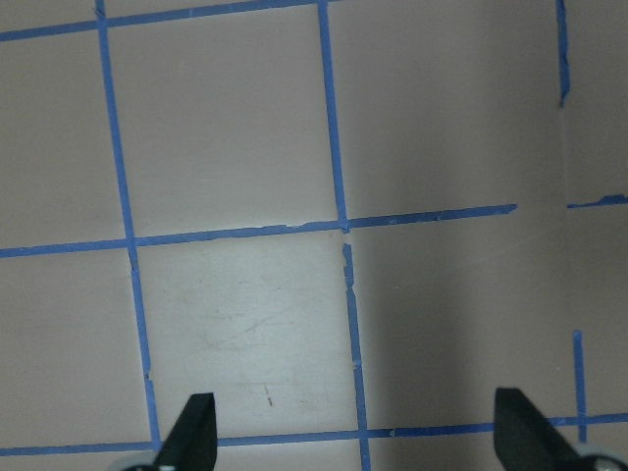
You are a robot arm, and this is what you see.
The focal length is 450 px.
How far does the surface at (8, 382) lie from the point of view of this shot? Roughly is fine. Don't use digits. Twenty-one inches.
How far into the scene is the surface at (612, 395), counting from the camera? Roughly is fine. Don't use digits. Twenty inches.
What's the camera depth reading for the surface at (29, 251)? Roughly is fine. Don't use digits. Twenty-one inches.
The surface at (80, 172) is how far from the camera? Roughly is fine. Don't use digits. Twenty inches.
